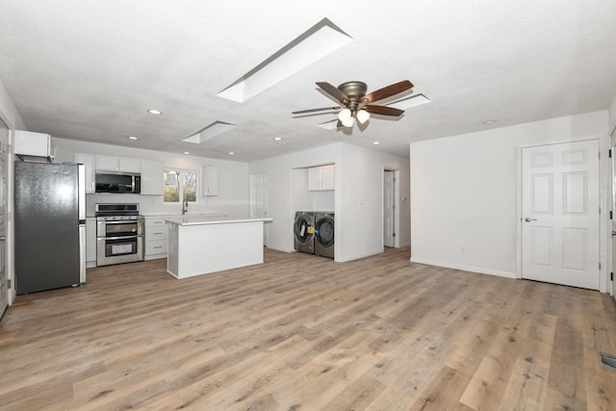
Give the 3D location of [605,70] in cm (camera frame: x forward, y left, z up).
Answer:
(241, -266, 120)

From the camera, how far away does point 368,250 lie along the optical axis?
5.88 meters

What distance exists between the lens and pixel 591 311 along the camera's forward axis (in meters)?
2.91

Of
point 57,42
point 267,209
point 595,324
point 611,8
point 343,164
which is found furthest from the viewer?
point 267,209

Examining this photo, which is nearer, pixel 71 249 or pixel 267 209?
pixel 71 249

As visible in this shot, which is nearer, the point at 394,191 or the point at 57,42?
the point at 57,42

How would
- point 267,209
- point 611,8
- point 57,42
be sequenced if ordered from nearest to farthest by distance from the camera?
point 611,8 < point 57,42 < point 267,209

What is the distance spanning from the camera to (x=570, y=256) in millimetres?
3764

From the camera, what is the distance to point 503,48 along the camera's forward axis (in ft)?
6.80

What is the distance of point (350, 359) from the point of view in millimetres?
2020

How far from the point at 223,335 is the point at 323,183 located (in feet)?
14.3

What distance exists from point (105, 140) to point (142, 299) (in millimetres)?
3568

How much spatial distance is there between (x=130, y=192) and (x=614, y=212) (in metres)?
7.66

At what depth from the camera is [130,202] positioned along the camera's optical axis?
5.82 meters

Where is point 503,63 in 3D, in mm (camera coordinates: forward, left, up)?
(2285, -1658, 1206)

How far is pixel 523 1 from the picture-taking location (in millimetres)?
1587

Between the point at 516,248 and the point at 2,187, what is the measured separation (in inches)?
259

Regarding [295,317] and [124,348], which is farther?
[295,317]

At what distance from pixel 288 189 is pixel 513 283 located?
4547 millimetres

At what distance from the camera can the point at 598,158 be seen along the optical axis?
11.7 feet

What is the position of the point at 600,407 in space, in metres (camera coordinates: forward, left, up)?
(1.55, -1.68, -1.16)

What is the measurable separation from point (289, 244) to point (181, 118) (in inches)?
144

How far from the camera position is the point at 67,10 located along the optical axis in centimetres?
168
